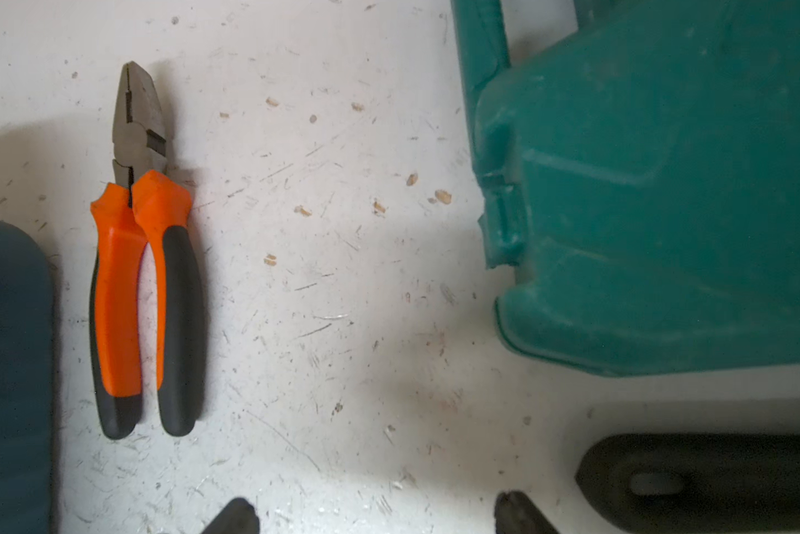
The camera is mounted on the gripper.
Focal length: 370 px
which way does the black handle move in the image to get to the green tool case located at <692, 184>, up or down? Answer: up
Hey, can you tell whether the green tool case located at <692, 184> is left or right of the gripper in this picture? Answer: right
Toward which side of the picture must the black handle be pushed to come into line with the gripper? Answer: left
